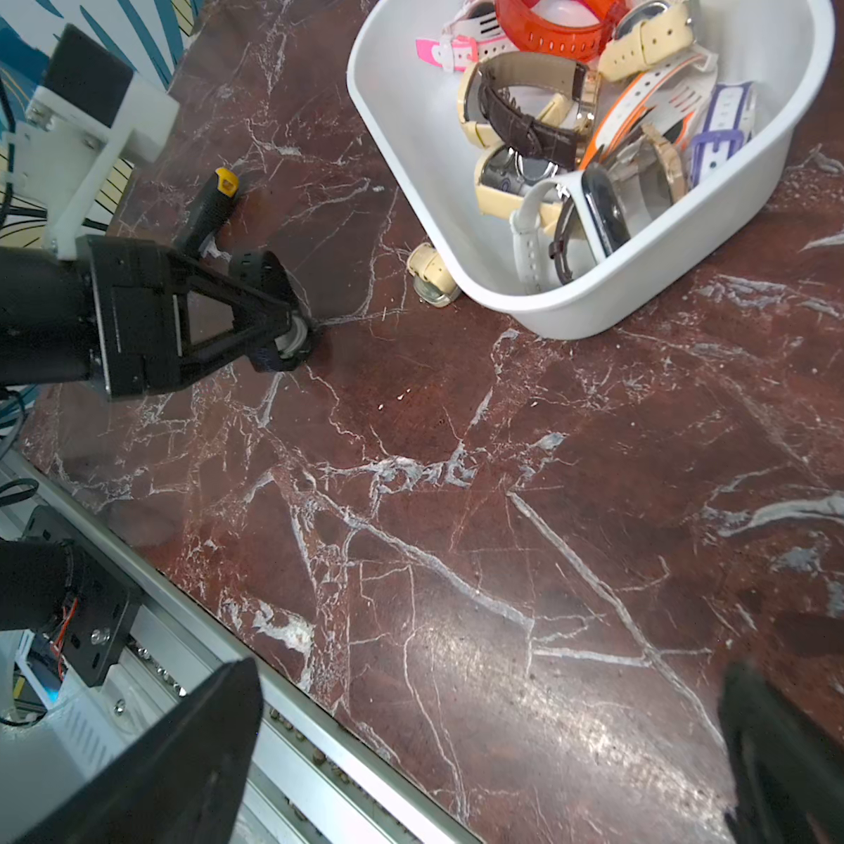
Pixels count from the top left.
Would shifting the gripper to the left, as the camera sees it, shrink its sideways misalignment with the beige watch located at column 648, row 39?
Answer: no
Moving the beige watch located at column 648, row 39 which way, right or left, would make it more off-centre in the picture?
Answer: right
